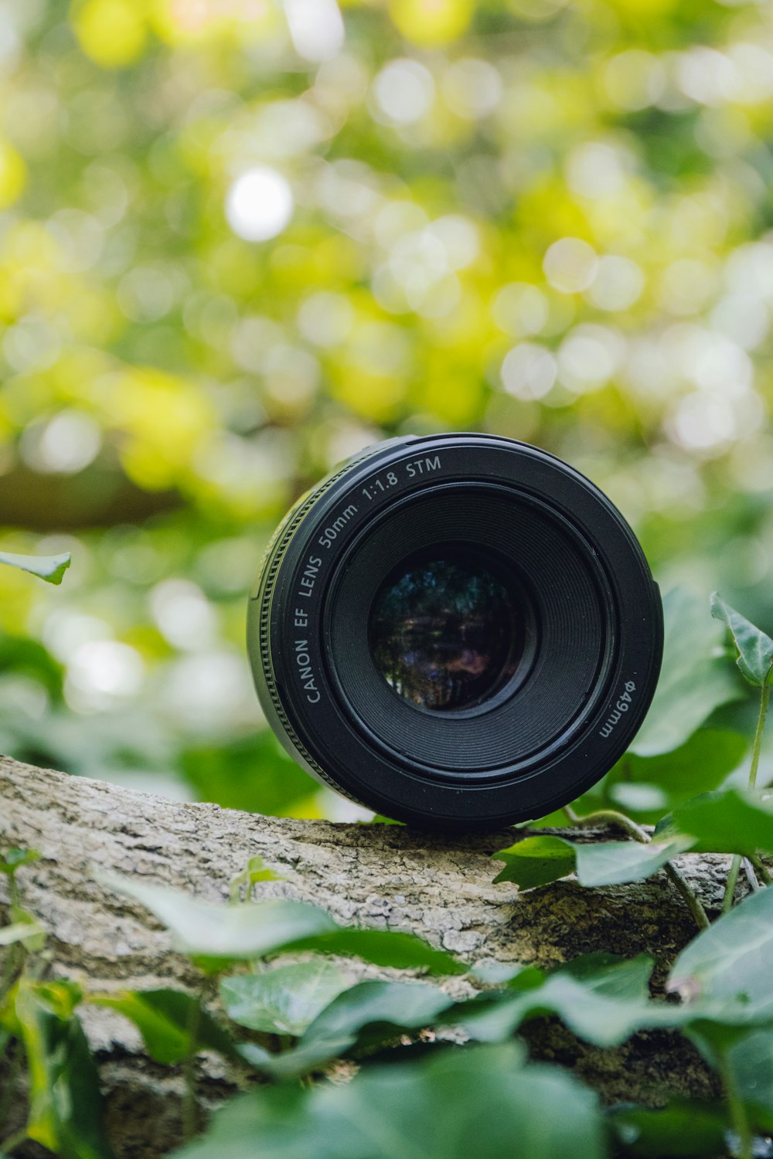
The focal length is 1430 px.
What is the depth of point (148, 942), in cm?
22.0
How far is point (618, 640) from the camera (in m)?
0.259
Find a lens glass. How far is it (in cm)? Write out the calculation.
Pixel: (446, 632)
Edge pixels: (402, 562), (488, 698)
Size in the image = sqrt((488 - 402)^2 + (698 - 562)^2) = 161 px
Physical size: about 3.1 cm
Depth = focal length * physical size / size in the image = 1430 * 3.1 / 161 = 27.5 cm
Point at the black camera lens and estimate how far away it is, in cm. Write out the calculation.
Pixel: (457, 633)
Edge pixels: (252, 602), (658, 661)
Size in the image = sqrt((658 - 252)^2 + (661 - 602)^2) = 410 px
Physical size: about 7.5 cm
Depth = focal length * physical size / size in the image = 1430 * 7.5 / 410 = 26.2 cm
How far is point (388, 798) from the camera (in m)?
0.250
